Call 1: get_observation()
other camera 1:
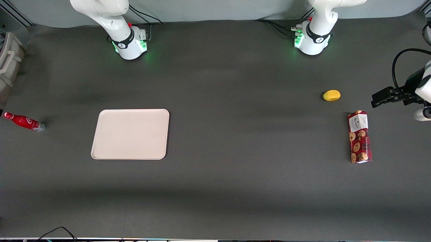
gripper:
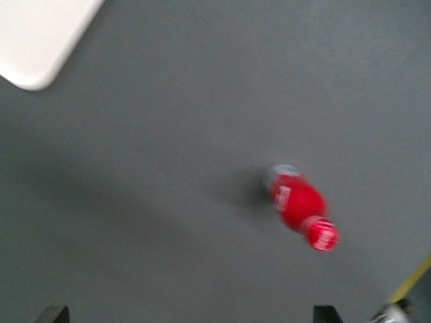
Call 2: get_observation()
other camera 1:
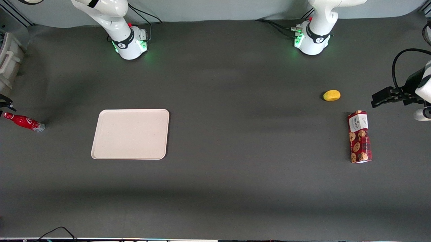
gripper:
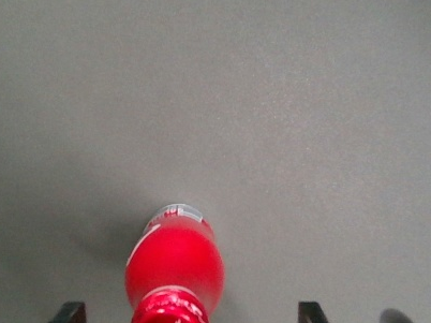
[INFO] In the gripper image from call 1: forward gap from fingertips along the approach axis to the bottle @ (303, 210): 10.0 inches.
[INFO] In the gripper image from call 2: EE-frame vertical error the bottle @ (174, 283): Up: 0.4 inches.
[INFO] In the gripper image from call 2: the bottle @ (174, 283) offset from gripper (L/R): Left: 0.2 inches.
